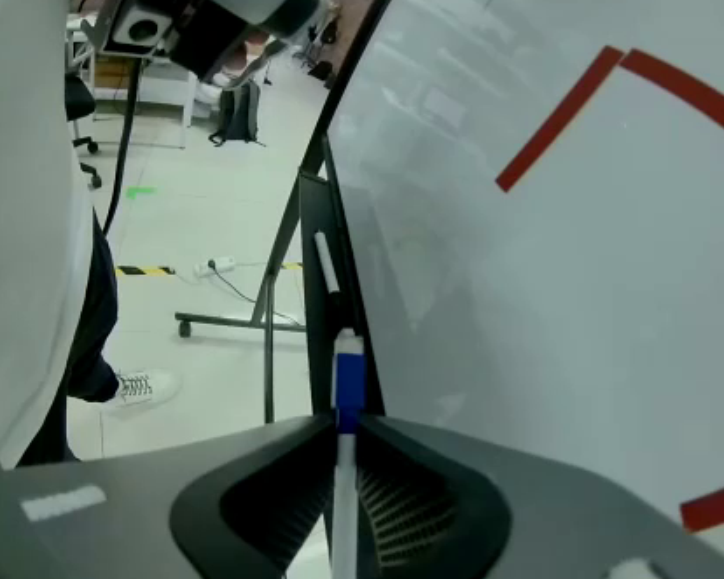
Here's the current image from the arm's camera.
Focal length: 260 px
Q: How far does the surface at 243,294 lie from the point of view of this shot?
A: From where the picture was taken, the surface at 243,294 is about 99 cm away.
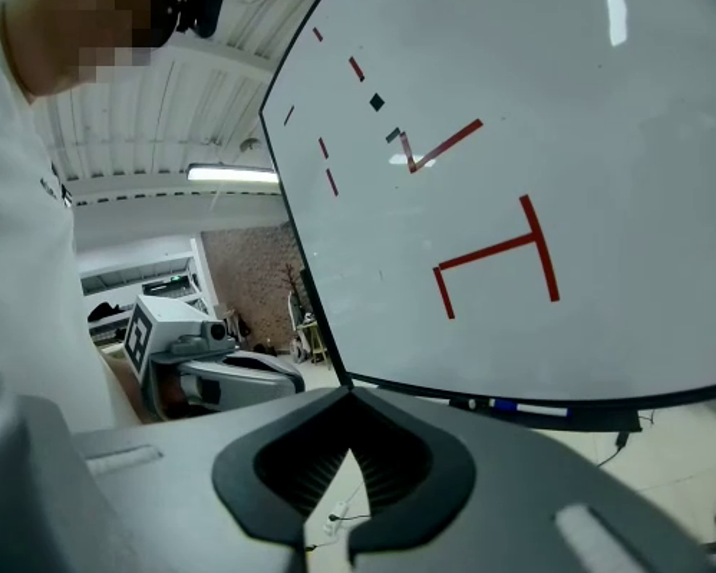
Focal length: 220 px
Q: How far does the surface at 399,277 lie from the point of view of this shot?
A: From where the picture was taken, the surface at 399,277 is about 36 cm away.
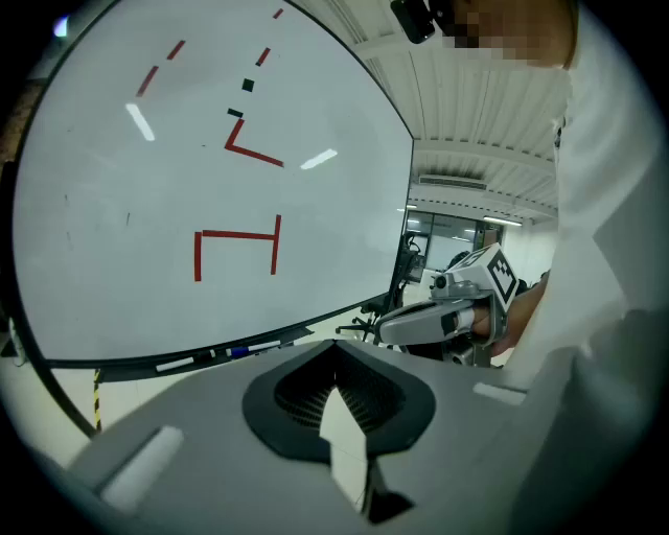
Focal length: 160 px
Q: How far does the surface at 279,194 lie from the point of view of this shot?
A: From where the picture was taken, the surface at 279,194 is about 28 cm away.
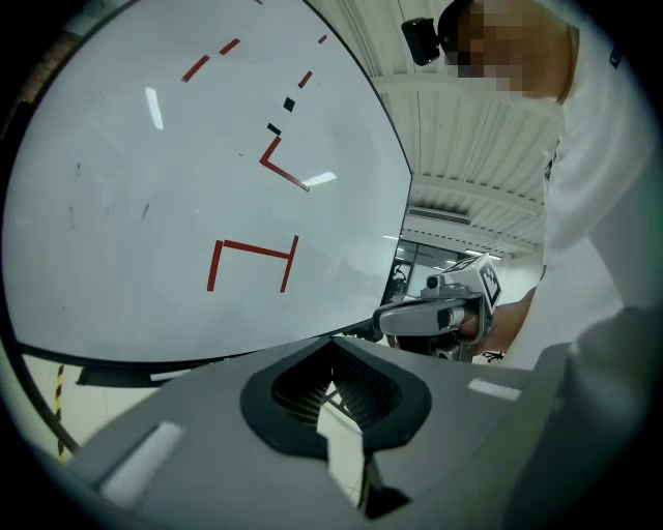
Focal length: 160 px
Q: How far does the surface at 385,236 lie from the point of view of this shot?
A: From where the picture was taken, the surface at 385,236 is about 67 cm away.
